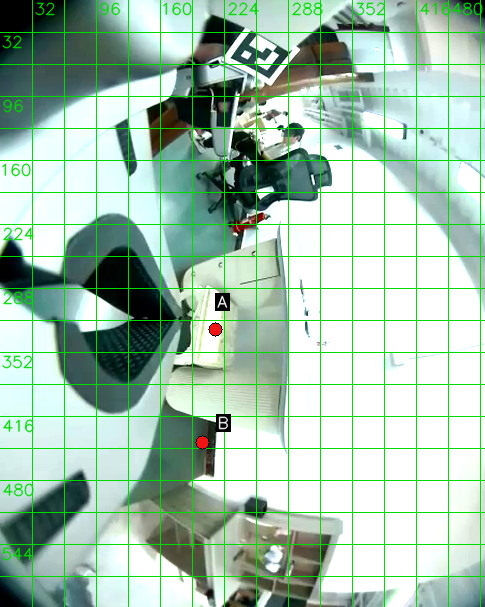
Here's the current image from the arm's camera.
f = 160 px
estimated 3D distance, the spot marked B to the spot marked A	991 millimeters
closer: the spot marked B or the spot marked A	the spot marked A
